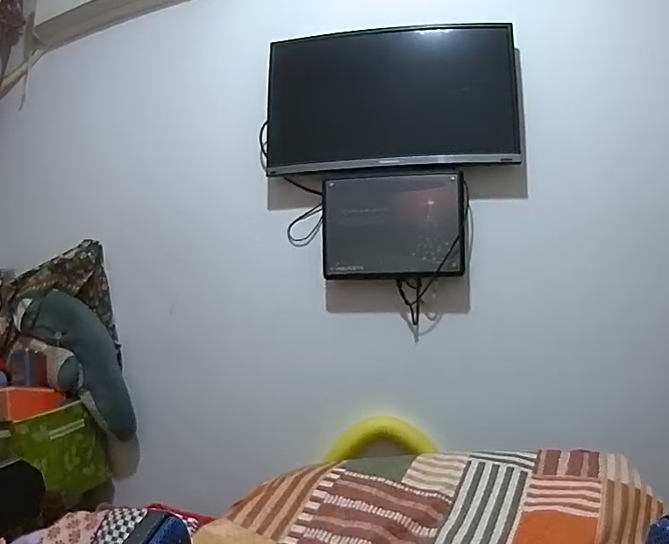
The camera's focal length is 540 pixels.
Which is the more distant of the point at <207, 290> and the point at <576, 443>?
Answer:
the point at <207, 290>
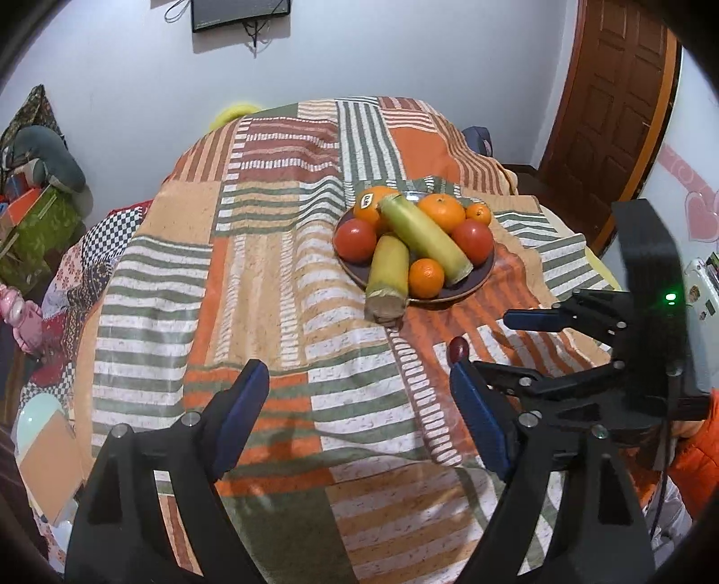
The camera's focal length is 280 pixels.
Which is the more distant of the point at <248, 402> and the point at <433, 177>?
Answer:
the point at <433, 177>
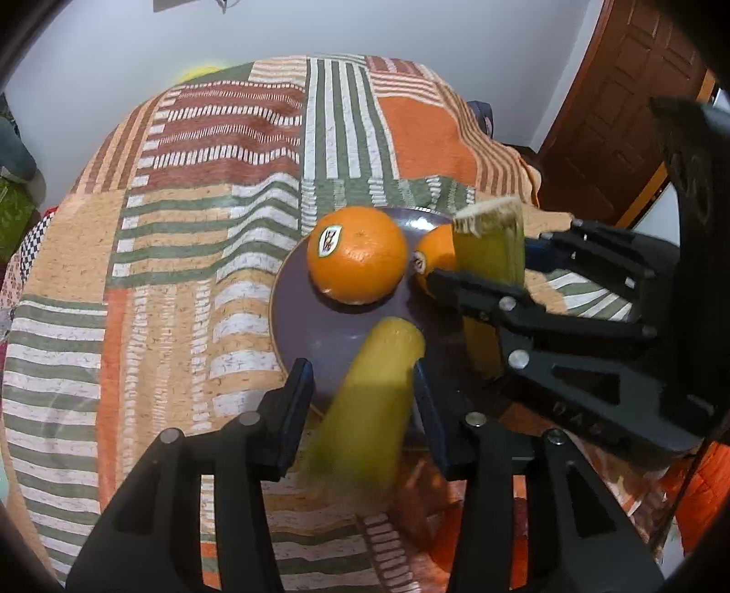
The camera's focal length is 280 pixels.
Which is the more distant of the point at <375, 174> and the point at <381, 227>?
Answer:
the point at <375, 174>
